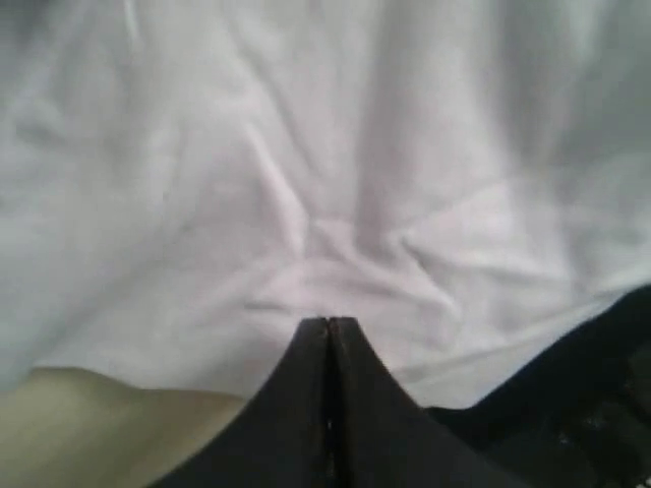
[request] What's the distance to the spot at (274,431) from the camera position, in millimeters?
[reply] Looks like 72 mm.
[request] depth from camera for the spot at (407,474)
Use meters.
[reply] It's roughly 0.06 m from the lens.
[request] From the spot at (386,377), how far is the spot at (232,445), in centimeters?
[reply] About 3 cm.
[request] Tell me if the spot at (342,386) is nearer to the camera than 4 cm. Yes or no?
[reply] No.
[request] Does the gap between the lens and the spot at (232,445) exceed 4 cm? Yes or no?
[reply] Yes.
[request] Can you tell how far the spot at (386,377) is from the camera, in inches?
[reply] That's 3 in.
